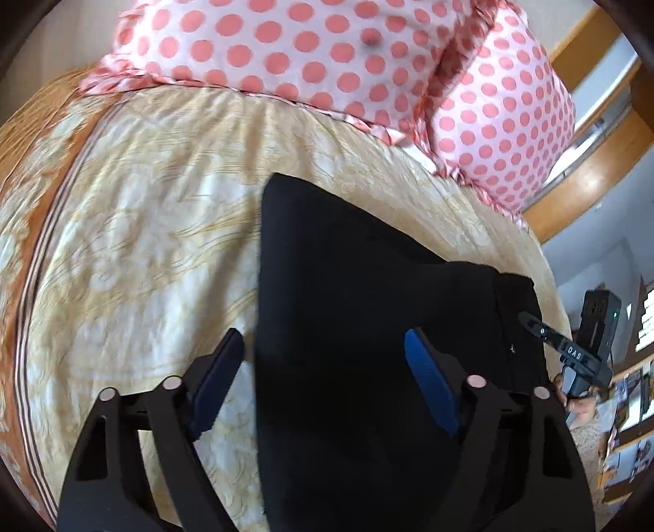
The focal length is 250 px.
Looking at this photo, what's the depth of the bed at <143, 229>? Round it. Write numbers in words. twelve centimetres
Taking 30 centimetres as the threshold, is the pants at <348, 295> beyond it from the camera? Yes or no? no
Along the viewing direction, how far away is the surface at <113, 336>? Round it. Write numbers in words. nine centimetres
In this picture, how far from the camera is the surface at <124, 311>? Round it. Write numbers in words. ten centimetres
